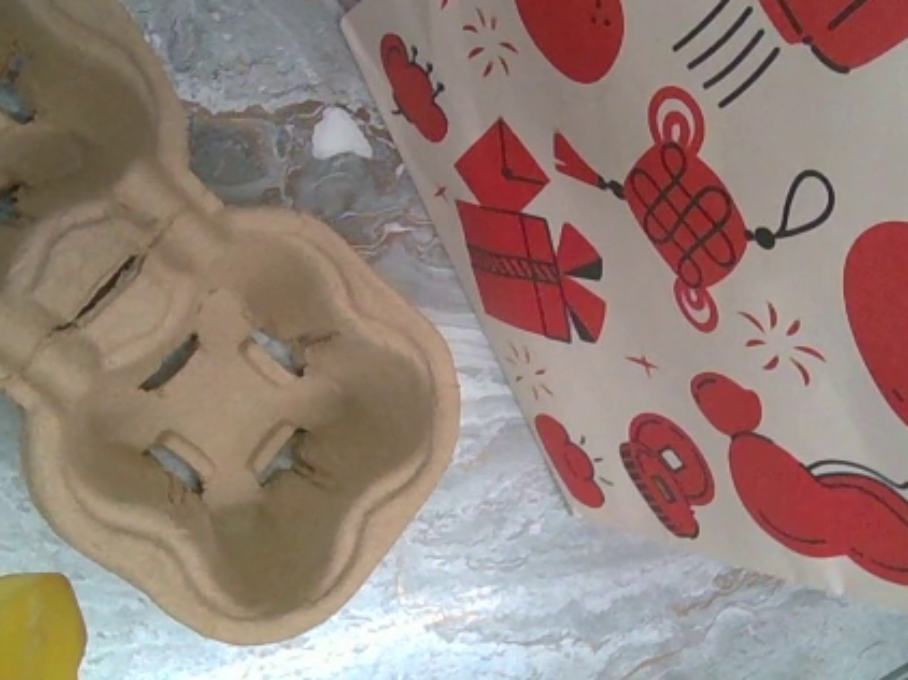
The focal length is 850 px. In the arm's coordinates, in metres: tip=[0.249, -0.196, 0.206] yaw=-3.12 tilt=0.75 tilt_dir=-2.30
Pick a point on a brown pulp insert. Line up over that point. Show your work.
Brown pulp insert: at (239, 403)
Going straight down, the gripper lands at: (162, 457)
Error right in the picture ~ 0.023 m
Error up in the picture ~ 0.015 m
Picture right, in the arm's axes = (cos(yaw), sin(yaw)) = (cos(-3.12), sin(-3.12)) = (-1.000, -0.022)
Picture up, in the arm's axes = (-sin(yaw), cos(yaw)) = (0.022, -1.000)
Move = error right * picture right + error up * picture up = 0.023 * (-1.000, -0.022) + 0.015 * (0.022, -1.000) = (-0.023, -0.016) m
Target = tip + move = (0.249, -0.196) + (-0.023, -0.016) = (0.226, -0.212) m
Distance to move = sqrt((-0.023)**2 + (-0.016)**2) = 0.028 m
Lined up before moving (within 0.02 m)? 0.028 >= 0.02, so no
